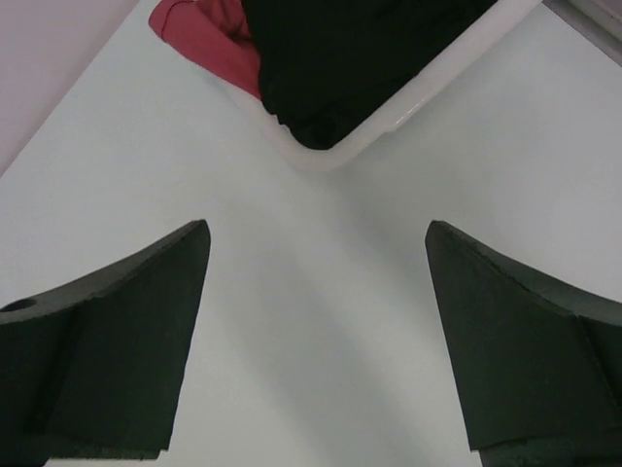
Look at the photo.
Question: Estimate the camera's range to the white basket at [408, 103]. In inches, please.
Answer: 10.4

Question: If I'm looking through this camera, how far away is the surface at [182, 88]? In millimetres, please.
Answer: 433

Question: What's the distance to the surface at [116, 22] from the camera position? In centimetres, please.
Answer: 42.2

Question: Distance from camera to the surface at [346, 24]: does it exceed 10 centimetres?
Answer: yes

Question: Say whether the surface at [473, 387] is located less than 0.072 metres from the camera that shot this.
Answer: no

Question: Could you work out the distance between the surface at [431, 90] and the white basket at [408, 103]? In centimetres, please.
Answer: 1.7

